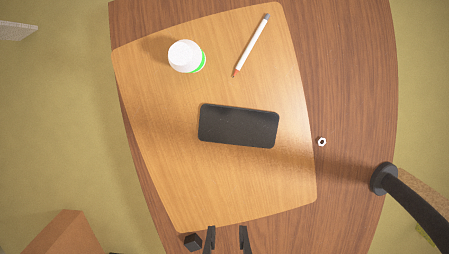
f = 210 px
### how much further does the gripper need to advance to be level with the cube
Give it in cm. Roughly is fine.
22 cm

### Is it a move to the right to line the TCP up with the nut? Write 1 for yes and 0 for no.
1

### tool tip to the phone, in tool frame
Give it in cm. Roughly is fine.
Right: 2 cm, up: 1 cm, forward: 25 cm

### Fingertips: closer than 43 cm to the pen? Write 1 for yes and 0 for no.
1

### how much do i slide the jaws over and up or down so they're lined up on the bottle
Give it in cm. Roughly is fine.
Left: 5 cm, up: 13 cm

